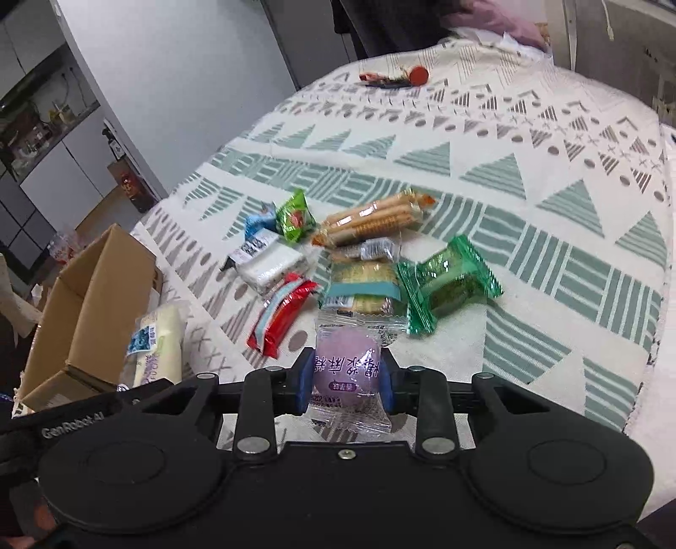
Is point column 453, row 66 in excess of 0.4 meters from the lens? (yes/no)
yes
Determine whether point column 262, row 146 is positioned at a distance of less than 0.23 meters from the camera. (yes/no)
no
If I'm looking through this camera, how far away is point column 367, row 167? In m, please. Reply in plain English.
Seen from the camera, point column 367, row 167 lies at a depth of 0.355 meters.
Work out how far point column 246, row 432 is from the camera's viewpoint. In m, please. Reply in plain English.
From where the picture was taken, point column 246, row 432 is about 0.060 meters away.
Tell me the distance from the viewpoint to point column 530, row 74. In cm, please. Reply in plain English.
The distance between the lens and point column 530, row 74 is 40.9 centimeters.
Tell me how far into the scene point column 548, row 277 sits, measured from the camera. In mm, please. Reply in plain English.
The range from the camera to point column 548, row 277 is 204 millimeters.
